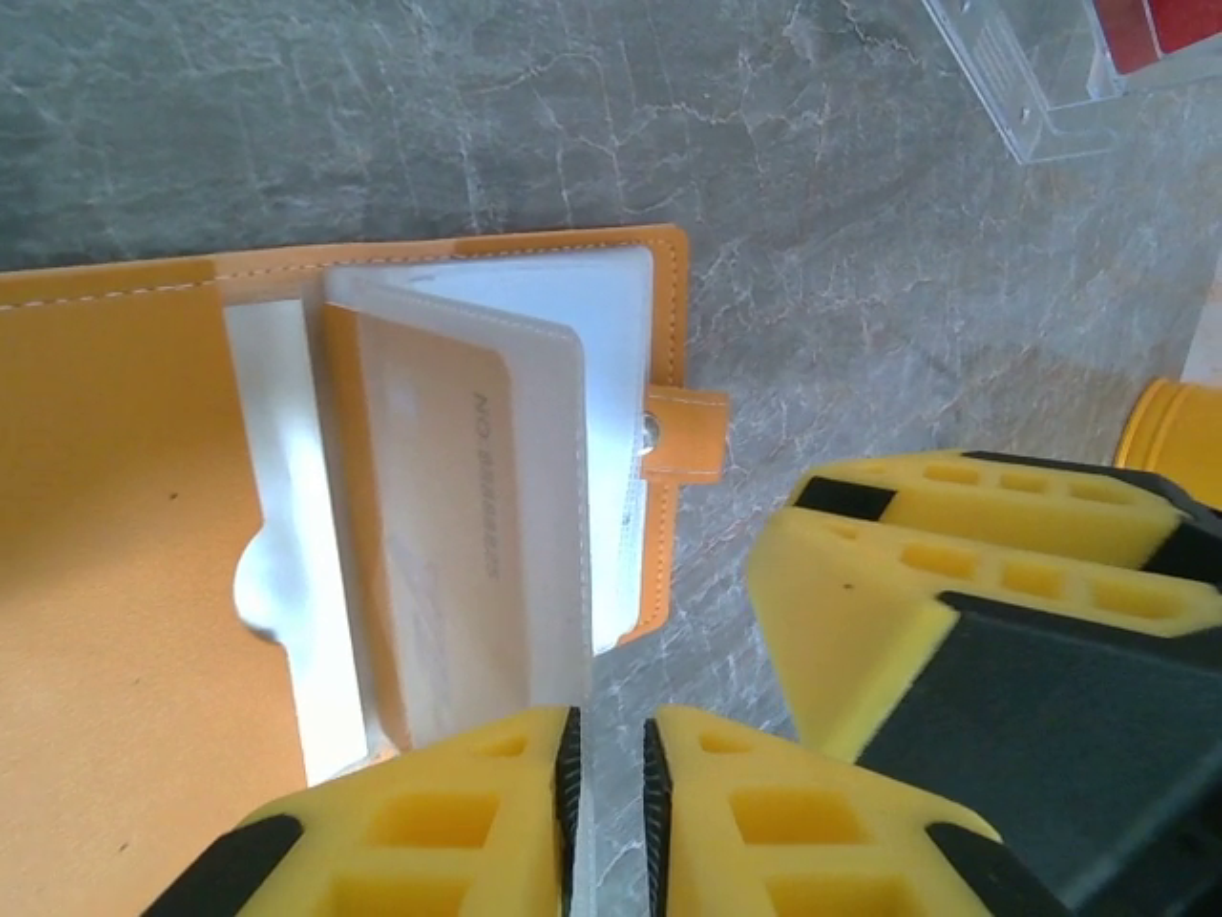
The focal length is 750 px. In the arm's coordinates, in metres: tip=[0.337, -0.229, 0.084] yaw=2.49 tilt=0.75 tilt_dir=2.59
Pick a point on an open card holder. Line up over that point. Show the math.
Open card holder: pixel (115, 574)
Where the gripper would land: (470, 630)
Offset right in the picture ≈ -0.040 m
Offset up in the picture ≈ 0.015 m
Picture right, in the arm's axes = (cos(yaw), sin(yaw)) = (cos(2.49), sin(2.49)) = (-0.795, 0.606)
Picture up, in the arm's axes = (-sin(yaw), cos(yaw)) = (-0.606, -0.795)
Move = offset right * picture right + offset up * picture up = -0.040 * (-0.795, 0.606) + 0.015 * (-0.606, -0.795) = (0.023, -0.036) m
Target = tip + move = (0.337, -0.229) + (0.023, -0.036) = (0.360, -0.265) m
Length of the move = sqrt(0.023^2 + (-0.036)^2) = 0.043 m
Lined up to begin with (within 0.02 m)? 0.043 >= 0.02, so no
